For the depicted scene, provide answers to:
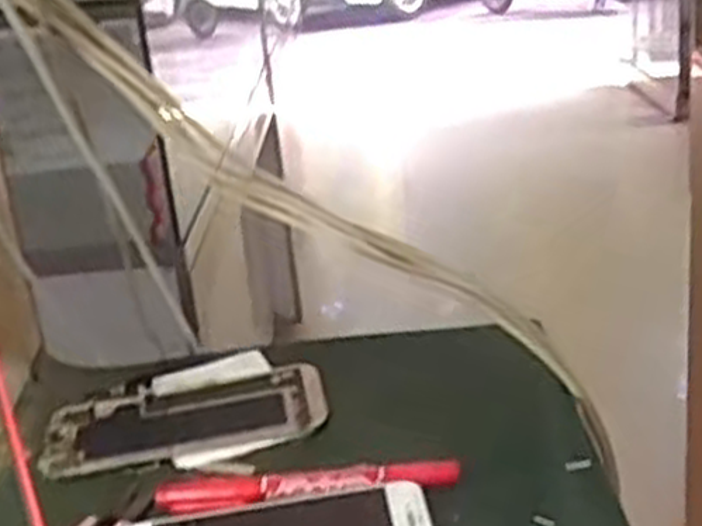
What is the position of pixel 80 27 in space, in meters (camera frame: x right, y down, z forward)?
(-0.114, -0.099, 0.472)

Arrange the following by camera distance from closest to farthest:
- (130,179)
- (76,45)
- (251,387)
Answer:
(76,45) → (130,179) → (251,387)

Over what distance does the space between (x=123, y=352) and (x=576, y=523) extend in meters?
0.301

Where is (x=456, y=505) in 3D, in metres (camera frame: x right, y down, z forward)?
(0.047, 0.108, 0.476)

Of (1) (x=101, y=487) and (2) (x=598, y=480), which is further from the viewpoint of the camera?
(1) (x=101, y=487)

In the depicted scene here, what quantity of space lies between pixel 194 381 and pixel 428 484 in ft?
0.573

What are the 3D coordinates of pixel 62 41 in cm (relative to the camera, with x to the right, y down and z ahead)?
(-12.0, -9.2, 46.7)

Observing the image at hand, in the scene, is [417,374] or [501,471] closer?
[501,471]

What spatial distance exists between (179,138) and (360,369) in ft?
0.715

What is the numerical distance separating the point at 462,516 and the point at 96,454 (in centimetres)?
19.4

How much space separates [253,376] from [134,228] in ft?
0.368

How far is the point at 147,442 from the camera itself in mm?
562

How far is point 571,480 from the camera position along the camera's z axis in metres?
0.482

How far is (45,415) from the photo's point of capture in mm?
591

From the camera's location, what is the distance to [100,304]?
619 mm

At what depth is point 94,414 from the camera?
1.940ft

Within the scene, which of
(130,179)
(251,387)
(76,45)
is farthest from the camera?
(251,387)

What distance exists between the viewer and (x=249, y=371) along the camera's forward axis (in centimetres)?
61.2

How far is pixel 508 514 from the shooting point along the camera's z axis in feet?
1.532

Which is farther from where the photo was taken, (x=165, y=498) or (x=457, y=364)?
(x=457, y=364)

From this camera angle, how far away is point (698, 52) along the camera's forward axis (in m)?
1.204

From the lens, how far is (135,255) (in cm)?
57.5
